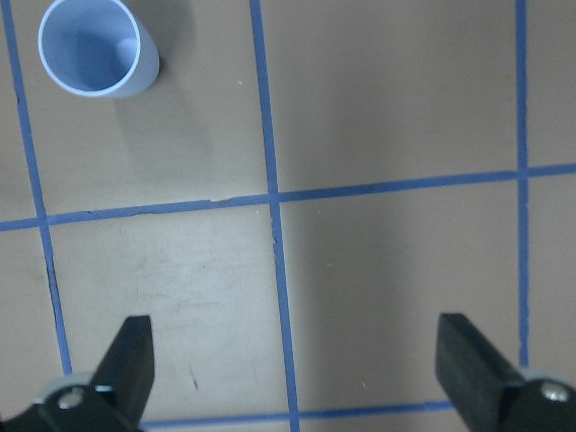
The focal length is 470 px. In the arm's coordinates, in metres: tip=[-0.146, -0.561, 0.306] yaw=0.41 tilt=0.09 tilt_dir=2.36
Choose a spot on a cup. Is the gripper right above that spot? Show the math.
Cup: pixel (96, 52)
Going straight down, the gripper lands at: (289, 208)
Offset right in the picture ≈ -0.176 m
Offset up in the picture ≈ 0.150 m
Picture right, in the arm's axes = (cos(yaw), sin(yaw)) = (cos(0.41), sin(0.41)) = (0.917, 0.399)
Picture up, in the arm's axes = (-sin(yaw), cos(yaw)) = (-0.399, 0.917)
Move = offset right * picture right + offset up * picture up = -0.176 * (0.917, 0.399) + 0.150 * (-0.399, 0.917) = (-0.221, 0.067) m
Target = tip + move = (-0.146, -0.561) + (-0.221, 0.067) = (-0.367, -0.494) m
Length of the move = sqrt((-0.221)^2 + 0.067^2) = 0.231 m
Lined up (within 0.02 m)? 0.231 >= 0.02, so no
